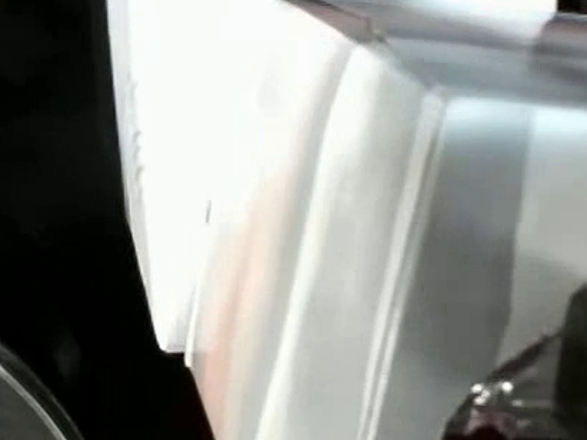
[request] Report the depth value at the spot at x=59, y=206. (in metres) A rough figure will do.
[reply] 0.42 m
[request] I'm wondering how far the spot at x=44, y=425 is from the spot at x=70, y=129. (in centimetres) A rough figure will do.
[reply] 12 cm
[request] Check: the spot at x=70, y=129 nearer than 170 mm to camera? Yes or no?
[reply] No
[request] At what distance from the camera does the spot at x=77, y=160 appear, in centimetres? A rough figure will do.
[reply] 42 cm
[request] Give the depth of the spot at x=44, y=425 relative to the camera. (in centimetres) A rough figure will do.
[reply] 36 cm
